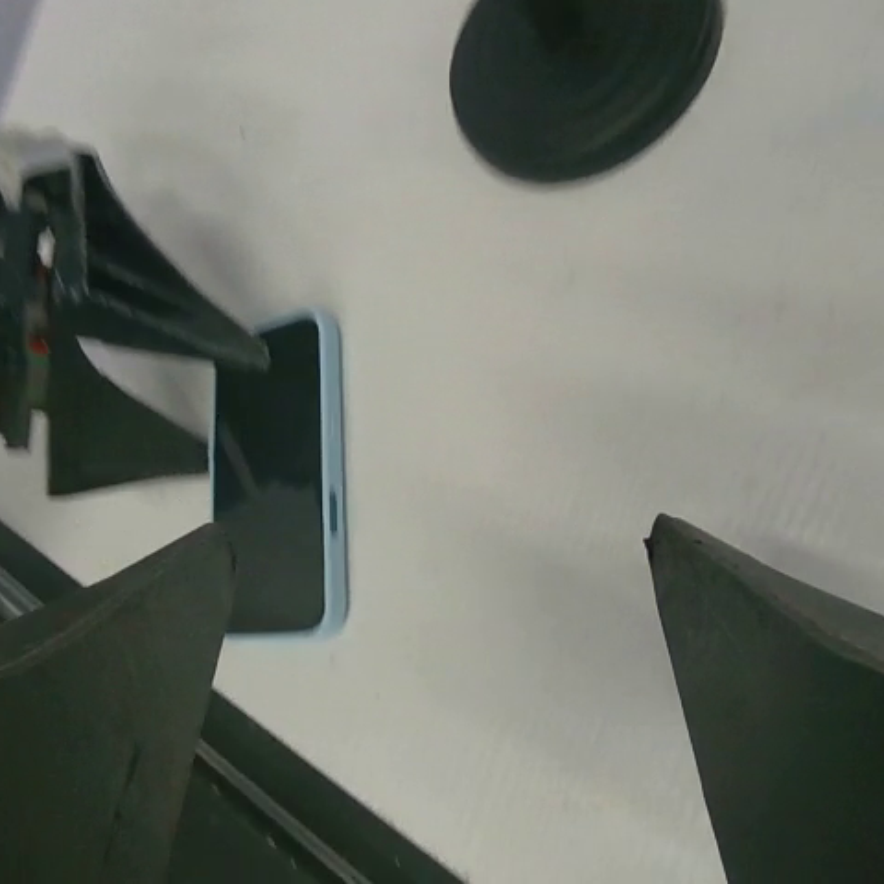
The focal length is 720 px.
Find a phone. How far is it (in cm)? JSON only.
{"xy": [275, 450], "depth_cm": 33.2}
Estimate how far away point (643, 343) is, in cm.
26.2
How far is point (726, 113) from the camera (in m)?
0.26
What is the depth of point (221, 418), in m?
0.36
